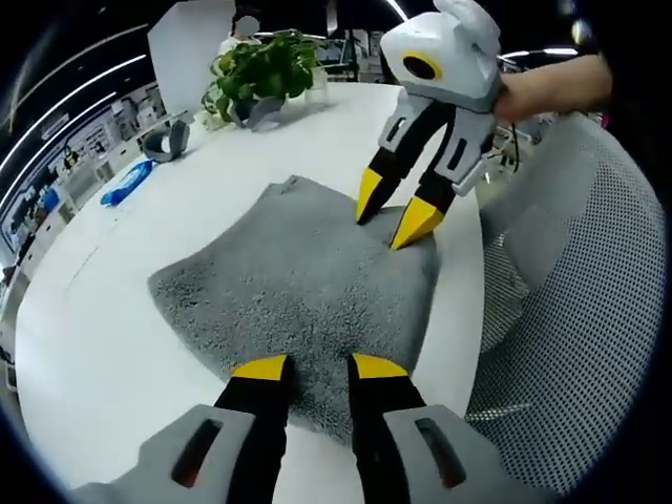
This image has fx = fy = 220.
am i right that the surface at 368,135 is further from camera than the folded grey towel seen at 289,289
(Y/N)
Y

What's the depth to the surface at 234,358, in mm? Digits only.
108

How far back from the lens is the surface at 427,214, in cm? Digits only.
14.4

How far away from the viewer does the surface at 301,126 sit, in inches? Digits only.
18.4

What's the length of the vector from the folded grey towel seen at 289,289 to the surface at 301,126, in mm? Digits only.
464

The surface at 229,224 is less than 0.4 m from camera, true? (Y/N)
Y

